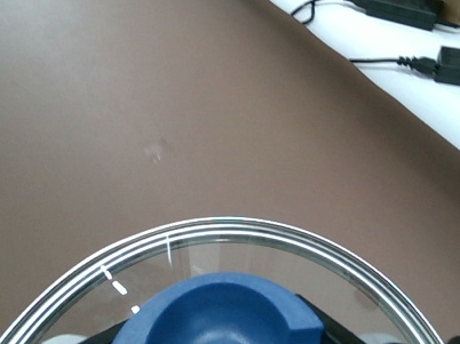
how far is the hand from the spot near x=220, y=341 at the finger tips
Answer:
4.3 cm
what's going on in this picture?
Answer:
a clear round lid-like object with a blue part in front of it sits over a brown surface, with black cables and adapters on a white area in the top right corner.
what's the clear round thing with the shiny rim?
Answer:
it looks like a see-through glass lid with a shiny rim.
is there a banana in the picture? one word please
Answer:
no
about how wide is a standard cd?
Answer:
a standard cd is about 12 centimeters across.
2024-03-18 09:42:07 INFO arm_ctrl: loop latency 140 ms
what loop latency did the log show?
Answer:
140 ms
